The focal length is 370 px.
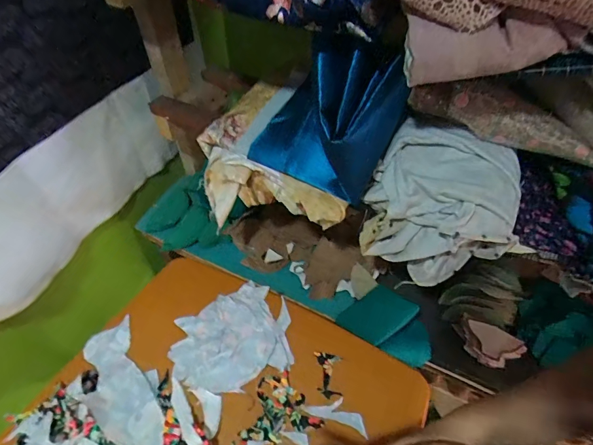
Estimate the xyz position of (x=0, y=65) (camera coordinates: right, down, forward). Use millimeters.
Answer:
(-420, -222, 522)

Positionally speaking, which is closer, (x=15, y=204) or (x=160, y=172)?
(x=15, y=204)

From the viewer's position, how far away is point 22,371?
2.568 ft

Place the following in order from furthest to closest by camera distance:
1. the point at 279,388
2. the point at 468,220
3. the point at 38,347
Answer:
the point at 38,347 → the point at 279,388 → the point at 468,220

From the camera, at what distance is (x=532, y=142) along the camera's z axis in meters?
0.45

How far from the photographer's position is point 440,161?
18.66 inches

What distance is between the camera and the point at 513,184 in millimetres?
459

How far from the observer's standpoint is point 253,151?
53.0 centimetres

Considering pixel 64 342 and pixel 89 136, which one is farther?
pixel 64 342

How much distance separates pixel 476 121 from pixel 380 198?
0.494 ft

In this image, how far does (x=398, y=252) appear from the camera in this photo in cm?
51.8

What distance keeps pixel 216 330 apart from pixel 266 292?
3.99 inches

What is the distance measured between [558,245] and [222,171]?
1.518 feet

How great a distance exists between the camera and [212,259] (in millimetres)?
778

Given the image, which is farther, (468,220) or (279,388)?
(279,388)

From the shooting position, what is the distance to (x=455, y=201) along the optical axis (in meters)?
0.44

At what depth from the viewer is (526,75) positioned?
359 mm

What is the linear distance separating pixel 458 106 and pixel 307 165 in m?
0.20

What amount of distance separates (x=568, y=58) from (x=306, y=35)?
264 millimetres

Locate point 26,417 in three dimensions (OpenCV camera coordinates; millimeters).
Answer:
(-356, 257, 485)

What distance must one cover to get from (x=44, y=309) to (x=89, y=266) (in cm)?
12.0

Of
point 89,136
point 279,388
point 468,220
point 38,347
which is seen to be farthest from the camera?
point 38,347

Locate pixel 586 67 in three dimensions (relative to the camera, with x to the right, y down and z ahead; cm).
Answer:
(26.8, -14.3, 34.0)
